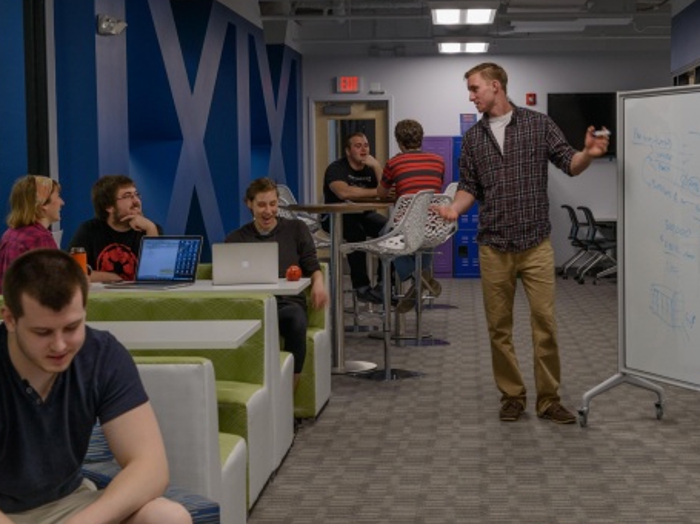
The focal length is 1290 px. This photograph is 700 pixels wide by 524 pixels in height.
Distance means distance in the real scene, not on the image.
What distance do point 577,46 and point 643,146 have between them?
444 inches

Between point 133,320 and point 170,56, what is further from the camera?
point 170,56

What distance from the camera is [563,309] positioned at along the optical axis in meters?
12.2

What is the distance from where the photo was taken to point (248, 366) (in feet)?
16.6

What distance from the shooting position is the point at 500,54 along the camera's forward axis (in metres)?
17.4

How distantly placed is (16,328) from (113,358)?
0.26 metres

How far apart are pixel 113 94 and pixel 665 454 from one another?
4.55 m

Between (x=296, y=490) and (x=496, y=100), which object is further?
(x=496, y=100)

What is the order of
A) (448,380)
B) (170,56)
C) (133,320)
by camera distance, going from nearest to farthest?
(133,320) < (448,380) < (170,56)

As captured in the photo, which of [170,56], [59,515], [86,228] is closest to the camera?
[59,515]

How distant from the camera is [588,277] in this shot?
52.7 ft

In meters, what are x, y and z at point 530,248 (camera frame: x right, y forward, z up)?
(0.88, 6.32, 0.07)

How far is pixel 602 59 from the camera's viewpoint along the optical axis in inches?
681

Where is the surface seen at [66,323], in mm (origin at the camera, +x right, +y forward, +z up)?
(-592, 2740, -129)

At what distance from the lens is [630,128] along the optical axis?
6275 mm

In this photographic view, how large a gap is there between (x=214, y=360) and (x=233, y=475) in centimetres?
101

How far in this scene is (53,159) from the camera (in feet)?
26.9

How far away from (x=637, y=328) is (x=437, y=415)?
1171mm

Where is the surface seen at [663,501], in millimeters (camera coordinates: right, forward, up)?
(1211, 4945, -927)

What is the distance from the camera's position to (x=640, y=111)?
20.3 feet

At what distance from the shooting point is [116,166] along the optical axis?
28.5 ft

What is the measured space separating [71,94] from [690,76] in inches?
228

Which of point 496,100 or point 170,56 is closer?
point 496,100
